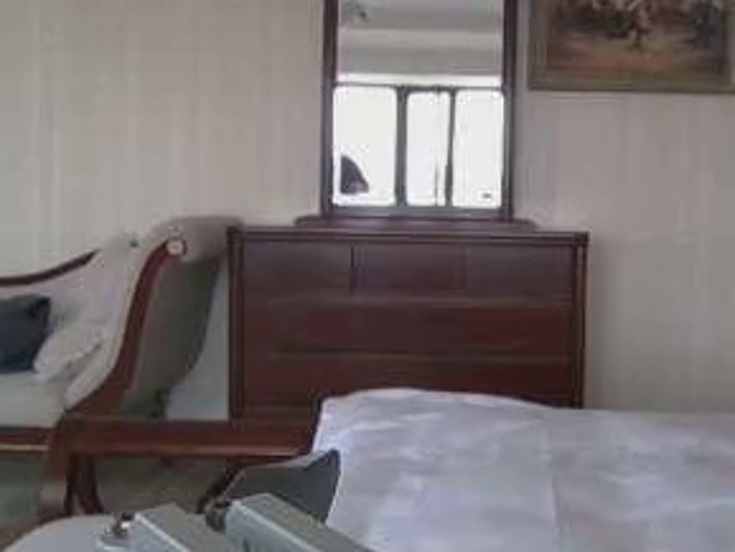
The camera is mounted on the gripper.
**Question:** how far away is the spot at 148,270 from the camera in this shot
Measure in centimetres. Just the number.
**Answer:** 302.7

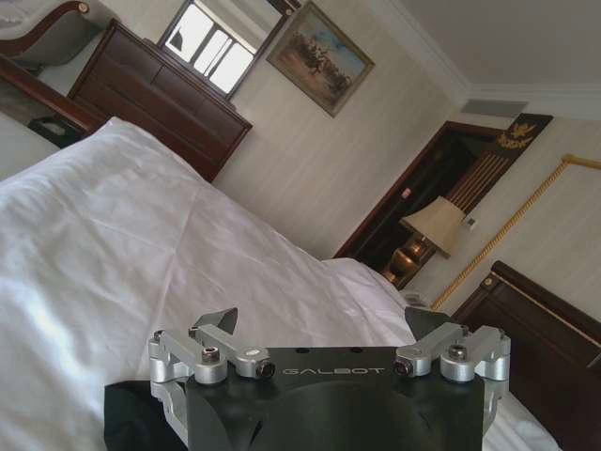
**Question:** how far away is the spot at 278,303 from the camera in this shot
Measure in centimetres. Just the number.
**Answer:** 95.1

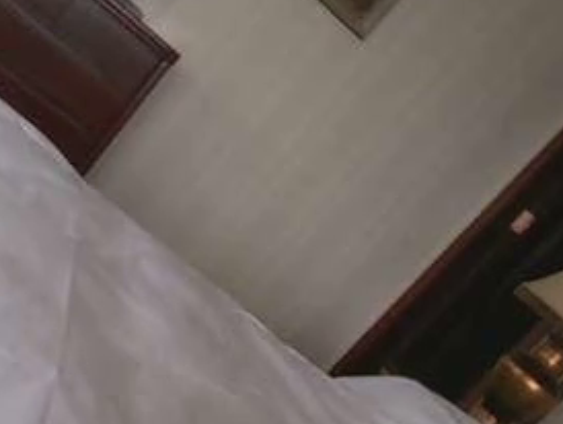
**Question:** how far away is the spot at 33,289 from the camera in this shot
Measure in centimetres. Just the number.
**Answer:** 78.5

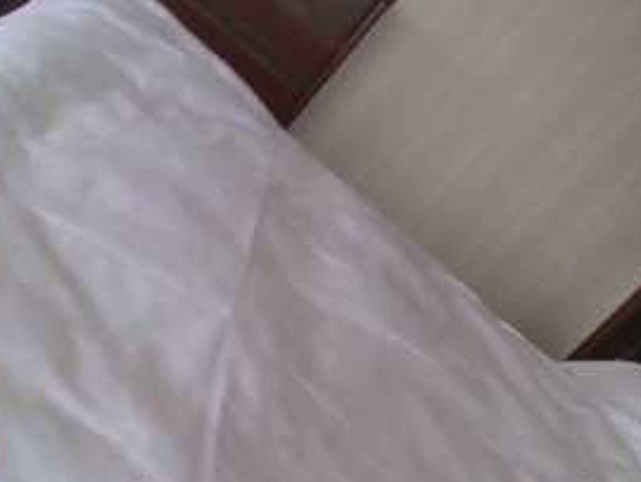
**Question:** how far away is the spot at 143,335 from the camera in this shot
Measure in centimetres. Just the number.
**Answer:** 64.2

